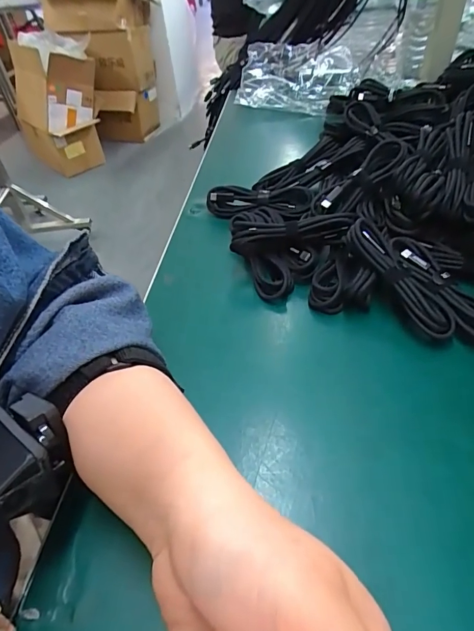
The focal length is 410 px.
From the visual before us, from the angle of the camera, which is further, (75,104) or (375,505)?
(75,104)

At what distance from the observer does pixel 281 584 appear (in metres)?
0.119

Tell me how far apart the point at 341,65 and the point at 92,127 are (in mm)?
1812

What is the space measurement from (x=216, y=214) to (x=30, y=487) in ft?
1.115

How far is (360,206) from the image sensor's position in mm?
391

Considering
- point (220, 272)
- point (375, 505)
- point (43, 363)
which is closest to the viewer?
point (43, 363)

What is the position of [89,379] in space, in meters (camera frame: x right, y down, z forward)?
(-0.079, 0.034, 0.217)

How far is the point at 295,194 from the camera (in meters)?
0.442

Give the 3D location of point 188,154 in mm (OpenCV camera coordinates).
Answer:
(-262, -875, 2210)

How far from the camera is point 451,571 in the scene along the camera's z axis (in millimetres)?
212

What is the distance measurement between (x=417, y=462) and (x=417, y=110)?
16.11 inches

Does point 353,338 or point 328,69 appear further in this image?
point 328,69

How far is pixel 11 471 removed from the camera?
18.2 centimetres

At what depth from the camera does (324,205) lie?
0.376 m

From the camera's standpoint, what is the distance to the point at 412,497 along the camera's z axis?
0.788 feet

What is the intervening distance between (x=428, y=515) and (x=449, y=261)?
220mm

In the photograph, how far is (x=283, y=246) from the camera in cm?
37.0

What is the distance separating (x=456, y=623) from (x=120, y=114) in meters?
2.731

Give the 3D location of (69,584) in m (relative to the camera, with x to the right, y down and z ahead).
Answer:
(-0.089, 0.142, 0.214)

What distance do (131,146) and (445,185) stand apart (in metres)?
2.535

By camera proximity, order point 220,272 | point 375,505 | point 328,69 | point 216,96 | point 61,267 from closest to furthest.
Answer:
point 375,505
point 61,267
point 220,272
point 328,69
point 216,96

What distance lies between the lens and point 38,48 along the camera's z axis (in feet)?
6.135

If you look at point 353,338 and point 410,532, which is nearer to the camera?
point 410,532
